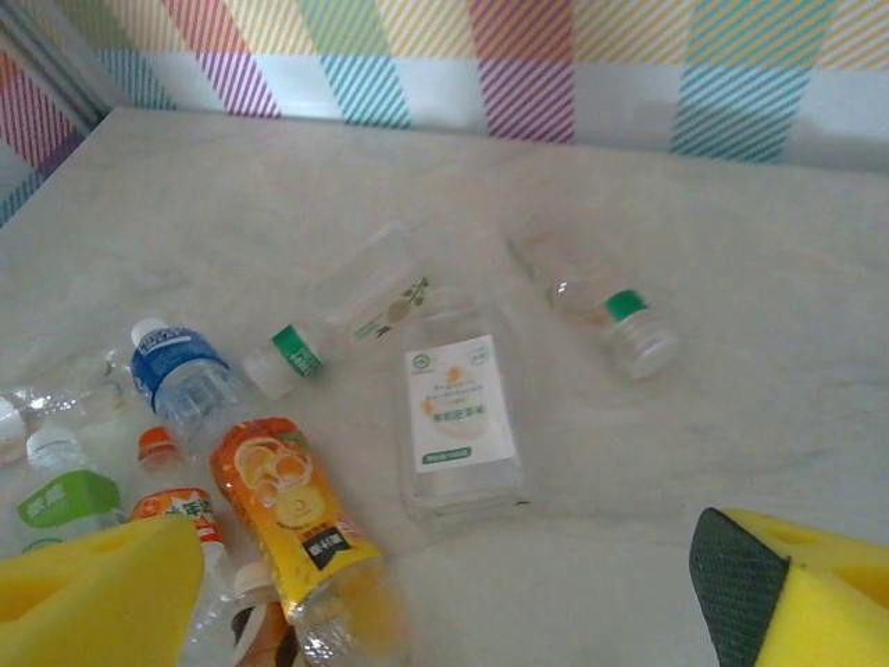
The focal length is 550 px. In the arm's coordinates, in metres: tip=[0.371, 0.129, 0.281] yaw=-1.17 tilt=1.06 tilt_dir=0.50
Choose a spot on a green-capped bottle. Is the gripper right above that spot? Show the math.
Green-capped bottle: at (618, 320)
Going straight down, the gripper lands at: (532, 650)
Offset right in the picture ≈ 0.078 m
Offset up in the picture ≈ 0.183 m
Picture right, in the arm's axes = (cos(yaw), sin(yaw)) = (cos(-1.17), sin(-1.17)) = (0.390, -0.921)
Picture up, in the arm's axes = (-sin(yaw), cos(yaw)) = (0.921, 0.390)
Move = offset right · picture right + offset up · picture up = 0.078 · (0.390, -0.921) + 0.183 · (0.921, 0.390) = (0.199, 0.000) m
Goal = tip + move = (0.371, 0.129) + (0.199, 0.000) = (0.570, 0.129) m
Distance to move = √(0.199² + 0.000²) = 0.199 m
Lined up (within 0.02 m)? 0.199 ≥ 0.02, so no
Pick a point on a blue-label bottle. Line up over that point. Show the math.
Blue-label bottle: at (181, 375)
Going straight down, the gripper lands at: (532, 650)
Offset right in the picture ≈ -0.232 m
Offset up in the picture ≈ 0.174 m
Picture right, in the arm's axes = (cos(yaw), sin(yaw)) = (cos(-1.17), sin(-1.17)) = (0.390, -0.921)
Picture up, in the arm's axes = (-sin(yaw), cos(yaw)) = (0.921, 0.390)
Move = offset right · picture right + offset up · picture up = -0.232 · (0.390, -0.921) + 0.174 · (0.921, 0.390) = (0.070, 0.282) m
Goal = tip + move = (0.371, 0.129) + (0.070, 0.282) = (0.441, 0.411) m
Distance to move = √(0.070² + 0.282²) = 0.291 m
Lined up before moving (within 0.02 m)? 0.291 ≥ 0.02, so no
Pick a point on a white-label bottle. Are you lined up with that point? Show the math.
White-label bottle: at (459, 410)
Going straight down, the gripper lands at: (532, 650)
Offset right in the picture ≈ -0.030 m
Offset up in the picture ≈ 0.129 m
Picture right, in the arm's axes = (cos(yaw), sin(yaw)) = (cos(-1.17), sin(-1.17)) = (0.390, -0.921)
Picture up, in the arm's axes = (-sin(yaw), cos(yaw)) = (0.921, 0.390)
Move = offset right · picture right + offset up · picture up = -0.030 · (0.390, -0.921) + 0.129 · (0.921, 0.390) = (0.107, 0.078) m
Goal = tip + move = (0.371, 0.129) + (0.107, 0.078) = (0.478, 0.207) m
Distance to move = √(0.107² + 0.078²) = 0.132 m
Lined up (within 0.02 m)? 0.132 ≥ 0.02, so no
